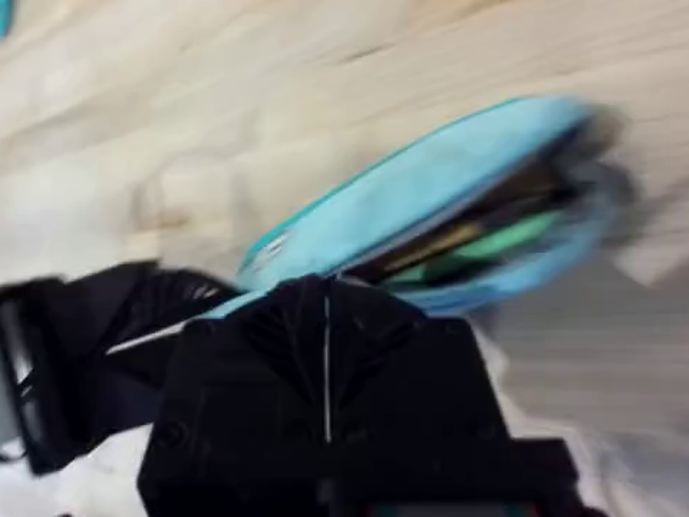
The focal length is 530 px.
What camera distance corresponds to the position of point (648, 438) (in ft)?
0.862

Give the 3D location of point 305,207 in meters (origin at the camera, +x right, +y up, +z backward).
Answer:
(-0.028, 0.036, -0.367)

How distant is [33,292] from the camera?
26.9 cm

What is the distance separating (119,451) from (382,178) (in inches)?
16.00

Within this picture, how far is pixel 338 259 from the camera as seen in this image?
24.5 centimetres

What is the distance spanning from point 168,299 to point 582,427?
0.750 feet

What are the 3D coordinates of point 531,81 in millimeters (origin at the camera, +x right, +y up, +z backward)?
(99, 95, -282)

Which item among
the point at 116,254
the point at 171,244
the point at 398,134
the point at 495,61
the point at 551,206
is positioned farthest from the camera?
the point at 116,254

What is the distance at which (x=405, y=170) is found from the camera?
0.827 feet

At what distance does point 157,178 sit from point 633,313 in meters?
0.374

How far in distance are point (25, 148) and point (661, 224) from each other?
0.616 metres

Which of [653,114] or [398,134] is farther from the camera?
[398,134]

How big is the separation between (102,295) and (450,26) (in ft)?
0.808

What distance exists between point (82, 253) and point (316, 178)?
0.985 ft

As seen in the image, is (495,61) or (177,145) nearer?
(495,61)

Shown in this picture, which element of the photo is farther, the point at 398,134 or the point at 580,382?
the point at 398,134

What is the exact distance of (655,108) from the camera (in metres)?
0.253

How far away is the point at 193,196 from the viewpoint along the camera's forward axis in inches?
16.94

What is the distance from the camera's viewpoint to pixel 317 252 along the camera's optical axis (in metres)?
0.262

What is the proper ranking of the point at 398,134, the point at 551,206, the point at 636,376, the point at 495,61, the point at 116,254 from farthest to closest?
the point at 116,254 > the point at 398,134 > the point at 495,61 > the point at 636,376 > the point at 551,206

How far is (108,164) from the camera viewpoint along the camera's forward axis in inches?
19.42

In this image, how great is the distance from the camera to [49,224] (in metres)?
0.557

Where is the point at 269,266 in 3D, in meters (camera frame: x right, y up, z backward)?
(-0.043, -0.004, -0.298)
